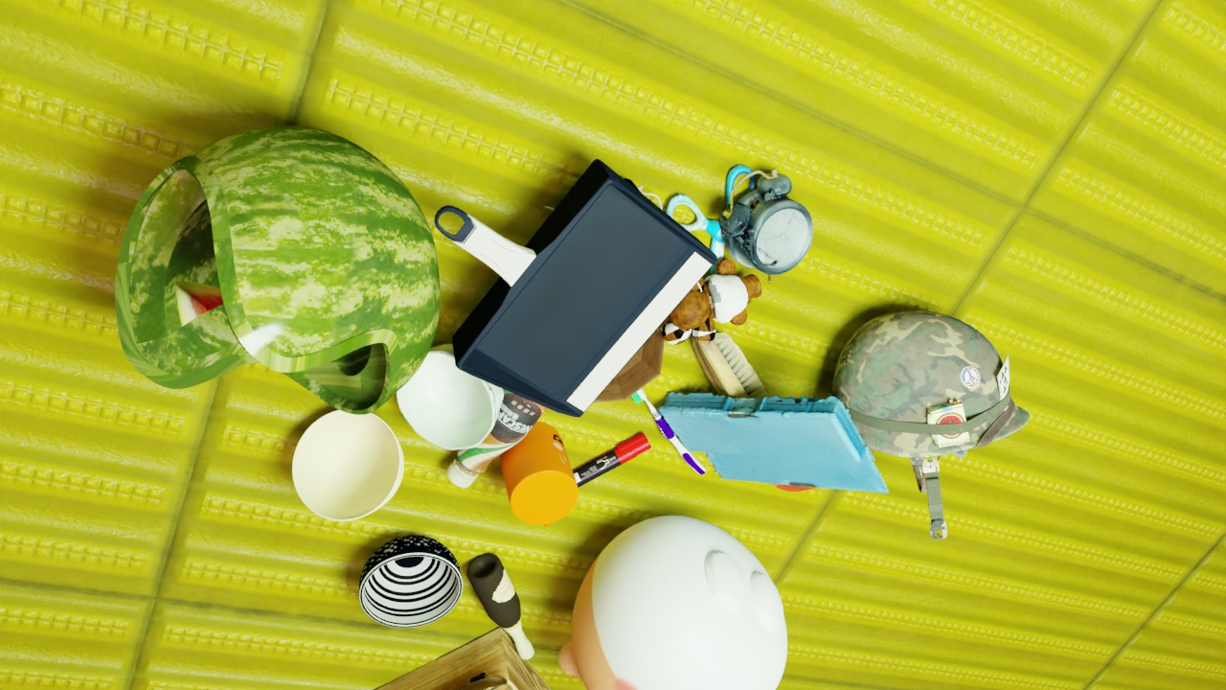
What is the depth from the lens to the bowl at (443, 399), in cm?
94.3
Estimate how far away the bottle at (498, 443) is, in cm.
99.3
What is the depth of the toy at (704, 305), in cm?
97.0
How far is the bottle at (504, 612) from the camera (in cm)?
115.4
